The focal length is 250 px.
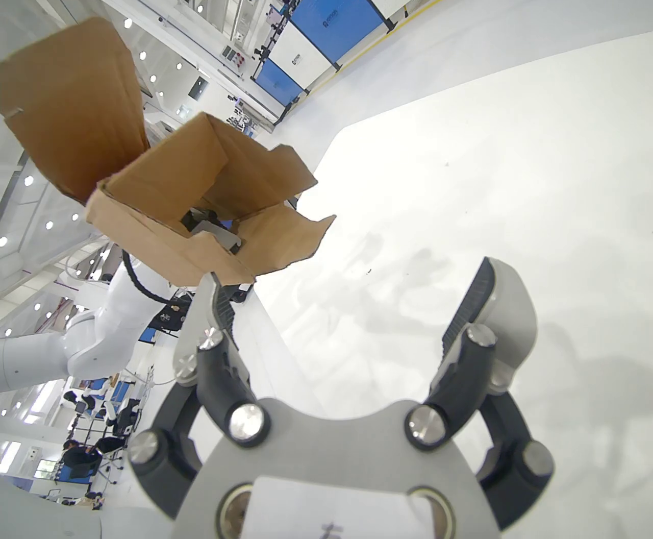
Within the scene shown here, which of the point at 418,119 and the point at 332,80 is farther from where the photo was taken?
the point at 332,80

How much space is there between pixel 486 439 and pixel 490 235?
0.672 feet

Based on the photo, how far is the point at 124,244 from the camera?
145 mm

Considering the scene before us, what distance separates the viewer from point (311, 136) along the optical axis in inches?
133.34

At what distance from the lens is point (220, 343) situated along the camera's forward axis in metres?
0.08

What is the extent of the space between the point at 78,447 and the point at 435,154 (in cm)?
572.1

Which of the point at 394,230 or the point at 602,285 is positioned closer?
the point at 602,285

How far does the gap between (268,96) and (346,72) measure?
2203 mm

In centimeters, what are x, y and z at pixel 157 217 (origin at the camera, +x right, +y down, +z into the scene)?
(-9.8, -2.4, 13.4)

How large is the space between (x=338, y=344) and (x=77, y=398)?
592.1cm

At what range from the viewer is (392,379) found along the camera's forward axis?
0.946ft

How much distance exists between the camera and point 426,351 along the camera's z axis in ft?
0.90

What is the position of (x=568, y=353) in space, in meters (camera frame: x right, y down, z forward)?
(0.189, 0.075, 0.186)

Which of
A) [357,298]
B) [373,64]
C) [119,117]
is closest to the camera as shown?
[119,117]

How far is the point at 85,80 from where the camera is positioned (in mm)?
114

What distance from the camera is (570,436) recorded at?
0.16 meters

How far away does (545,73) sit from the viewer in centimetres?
31.3

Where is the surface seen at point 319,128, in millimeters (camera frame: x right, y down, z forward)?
(-158, -1791, 3337)

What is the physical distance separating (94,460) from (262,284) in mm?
5153

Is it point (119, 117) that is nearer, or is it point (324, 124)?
point (119, 117)

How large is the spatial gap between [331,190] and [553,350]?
55.1 cm

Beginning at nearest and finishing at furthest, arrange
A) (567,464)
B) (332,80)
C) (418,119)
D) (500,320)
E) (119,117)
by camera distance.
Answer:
(500,320)
(119,117)
(567,464)
(418,119)
(332,80)

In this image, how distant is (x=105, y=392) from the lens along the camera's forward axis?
3840 mm
